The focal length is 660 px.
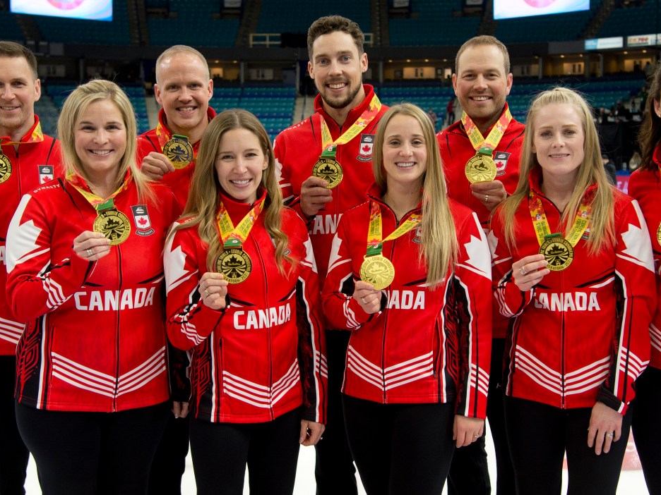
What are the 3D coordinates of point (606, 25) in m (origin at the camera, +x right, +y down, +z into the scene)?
(12.21, -9.84, 28.52)

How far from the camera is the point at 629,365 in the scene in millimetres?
2170

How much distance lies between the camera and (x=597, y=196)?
7.57ft

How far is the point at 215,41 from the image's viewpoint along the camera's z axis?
3095 cm

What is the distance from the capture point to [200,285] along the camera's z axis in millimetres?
2155

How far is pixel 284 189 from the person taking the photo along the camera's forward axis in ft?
10.2

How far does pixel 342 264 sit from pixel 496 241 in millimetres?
599

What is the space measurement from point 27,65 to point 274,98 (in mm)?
26788

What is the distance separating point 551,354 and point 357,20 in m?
31.4

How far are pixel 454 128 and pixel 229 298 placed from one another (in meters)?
1.45

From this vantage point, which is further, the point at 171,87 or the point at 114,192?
the point at 171,87

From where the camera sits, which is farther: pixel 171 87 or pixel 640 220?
pixel 171 87

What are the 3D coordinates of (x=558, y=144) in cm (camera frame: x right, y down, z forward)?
(81, -37, 230)

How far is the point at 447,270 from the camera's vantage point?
2.32 m

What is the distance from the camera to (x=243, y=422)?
2243 mm

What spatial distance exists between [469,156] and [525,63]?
102ft

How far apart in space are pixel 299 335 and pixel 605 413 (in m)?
1.11

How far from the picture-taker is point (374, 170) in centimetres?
254

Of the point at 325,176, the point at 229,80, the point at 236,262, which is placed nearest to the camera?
the point at 236,262

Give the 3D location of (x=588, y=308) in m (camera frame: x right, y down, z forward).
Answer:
(0.90, 0.21, 2.25)

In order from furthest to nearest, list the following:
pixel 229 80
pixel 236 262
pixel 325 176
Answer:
pixel 229 80, pixel 325 176, pixel 236 262

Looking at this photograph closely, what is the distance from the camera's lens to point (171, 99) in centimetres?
308

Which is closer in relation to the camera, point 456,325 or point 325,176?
point 456,325
